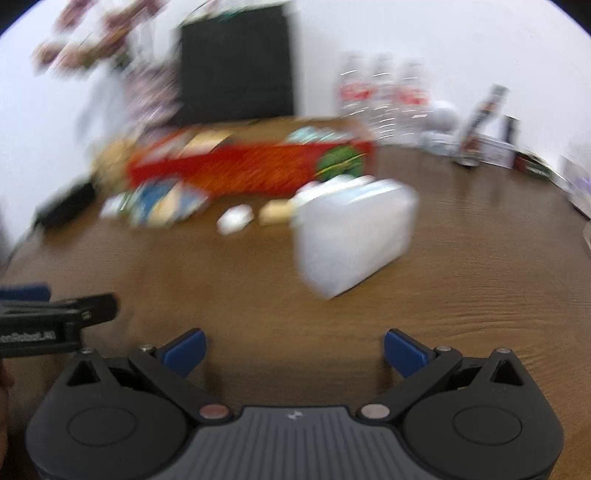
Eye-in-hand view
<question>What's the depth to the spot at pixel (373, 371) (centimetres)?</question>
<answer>About 14.4 cm.</answer>
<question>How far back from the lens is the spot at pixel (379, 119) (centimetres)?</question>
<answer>The camera is 54.5 cm from the spot at pixel (379, 119).</answer>
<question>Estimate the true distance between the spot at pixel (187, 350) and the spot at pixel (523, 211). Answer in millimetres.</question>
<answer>Straight line: 460 mm.</answer>
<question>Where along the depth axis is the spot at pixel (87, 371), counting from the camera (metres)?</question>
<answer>The spot at pixel (87, 371) sits about 0.066 m away.</answer>
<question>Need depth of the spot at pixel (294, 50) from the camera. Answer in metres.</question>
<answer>I'd estimate 0.406 m.</answer>
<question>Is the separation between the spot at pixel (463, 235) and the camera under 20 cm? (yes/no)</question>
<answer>No.</answer>
